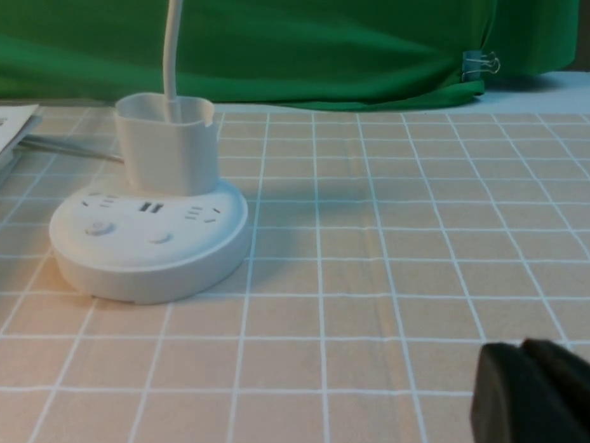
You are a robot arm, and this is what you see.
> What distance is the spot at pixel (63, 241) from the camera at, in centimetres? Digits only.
37.0
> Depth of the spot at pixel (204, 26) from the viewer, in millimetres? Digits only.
598
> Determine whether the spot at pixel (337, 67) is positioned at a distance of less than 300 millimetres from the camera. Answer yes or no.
No
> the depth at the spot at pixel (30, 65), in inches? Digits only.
23.9
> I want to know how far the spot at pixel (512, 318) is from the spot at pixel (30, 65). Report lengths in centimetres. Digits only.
53.1
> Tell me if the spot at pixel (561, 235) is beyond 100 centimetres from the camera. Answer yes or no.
No
